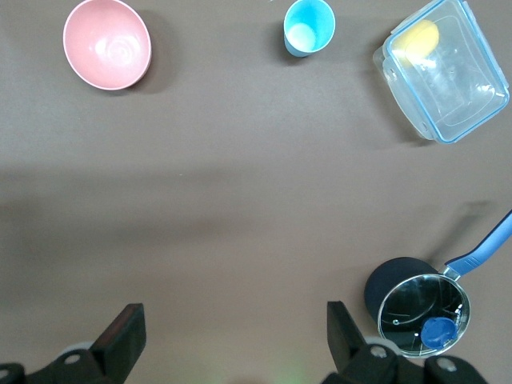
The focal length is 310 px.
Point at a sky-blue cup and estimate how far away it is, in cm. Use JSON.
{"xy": [310, 22], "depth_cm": 51.7}
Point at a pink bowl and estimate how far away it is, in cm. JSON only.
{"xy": [107, 43], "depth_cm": 51.9}
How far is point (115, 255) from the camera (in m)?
0.61
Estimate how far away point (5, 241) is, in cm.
59.7
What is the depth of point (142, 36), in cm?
51.0
